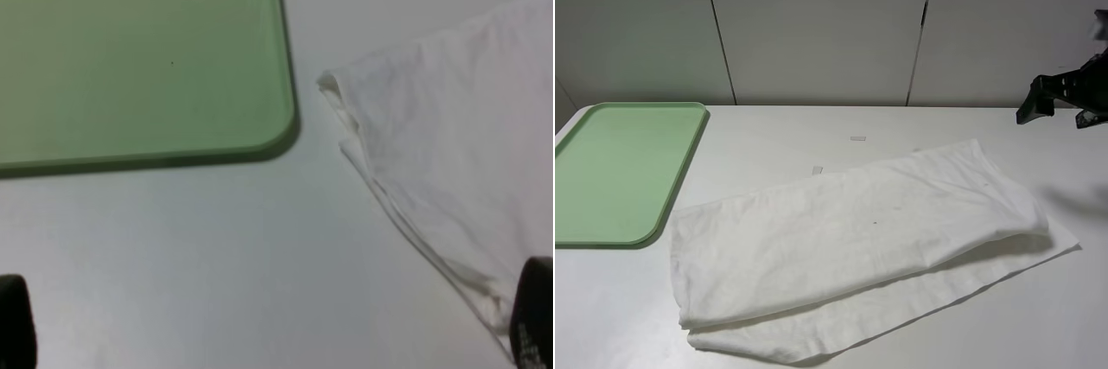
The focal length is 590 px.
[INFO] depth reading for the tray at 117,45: 45.6cm
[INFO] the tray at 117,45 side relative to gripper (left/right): Left
